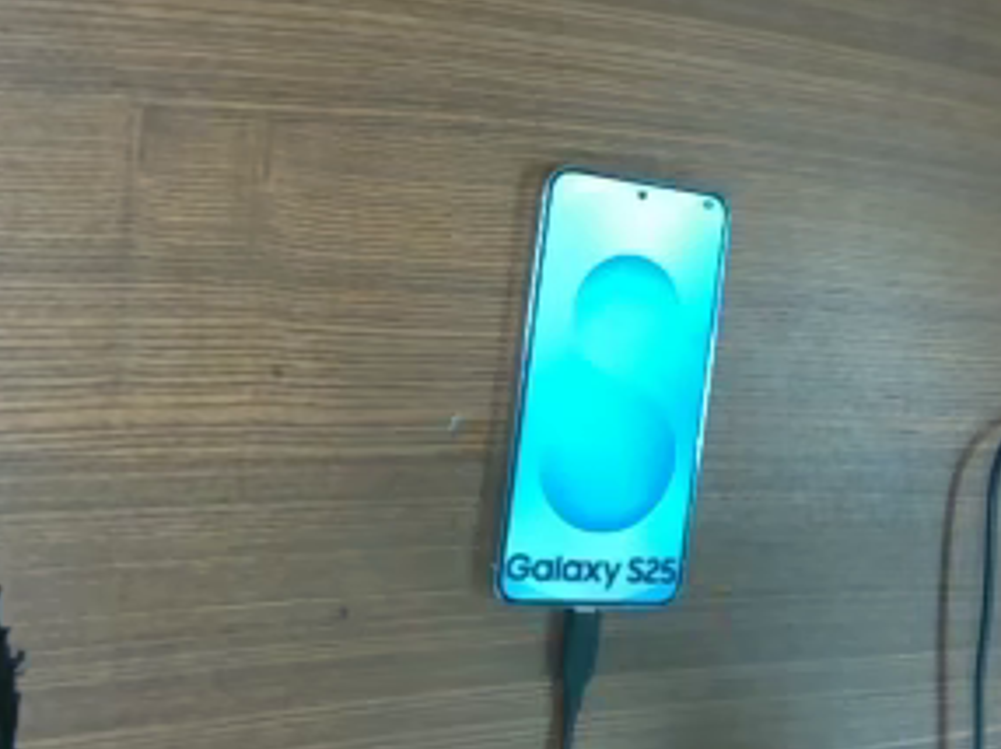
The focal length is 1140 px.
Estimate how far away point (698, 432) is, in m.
0.401
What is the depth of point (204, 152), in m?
0.339
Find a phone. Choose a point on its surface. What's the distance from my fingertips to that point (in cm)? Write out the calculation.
Where the fingertips would meet: at (554, 667), depth: about 9.5 cm
Phone: at (628, 250), depth: about 38.8 cm
Forward = object depth - fingertip depth = 38.8 - 9.5 = 29.3 cm
Right of the fingertips: about 2.2 cm
Down from the fingertips: about -3.9 cm
Total distance = sqrt(forward^2 + right^2 + down^2) = sqrt(29.3^2 + 2.2^2 + (-3.9)^2) = 29.6 cm
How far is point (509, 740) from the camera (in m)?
0.384
